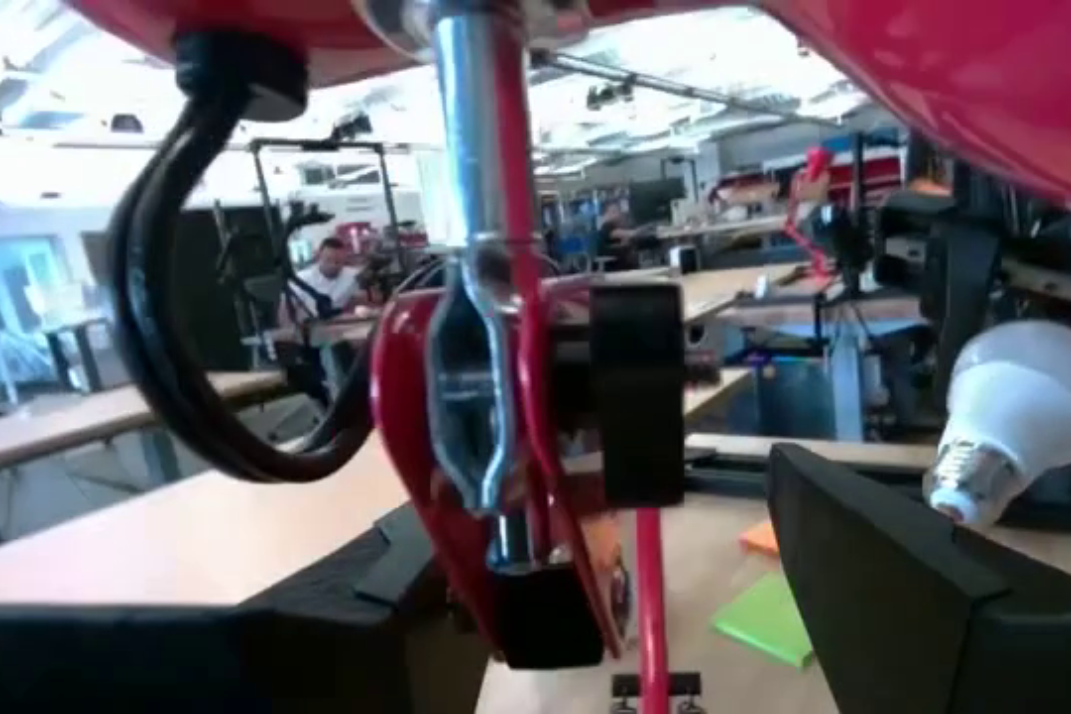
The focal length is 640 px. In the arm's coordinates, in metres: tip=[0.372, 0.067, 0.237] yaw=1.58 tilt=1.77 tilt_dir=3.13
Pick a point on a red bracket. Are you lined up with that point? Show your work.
Red bracket: at (403, 407)
Where the gripper would land, going straight down: below the image
Gap right in the image ≈ -0.028 m
Gap up in the image ≈ -0.037 m, ignoring height (the point only appears above the landing spot because of the viewpoint)
Image right, in the arm's axes = (cos(yaw), sin(yaw)) = (cos(1.58), sin(1.58)) = (-0.009, 1.000)
Image up, in the arm's axes = (-sin(yaw), cos(yaw)) = (-1.000, -0.009)
Move = gap right · image right + gap up · image up = -0.028 · (-0.009, 1.000) + (-0.037) · (-1.000, -0.009) = (0.037, -0.028) m
New position = tip + move = (0.372, 0.067) + (0.037, -0.028) = (0.409, 0.039) m
Length of the move = √(0.037² + (-0.028)²) = 0.046 m
Lined up (within 0.02 m)? 0.046 ≥ 0.02, so no
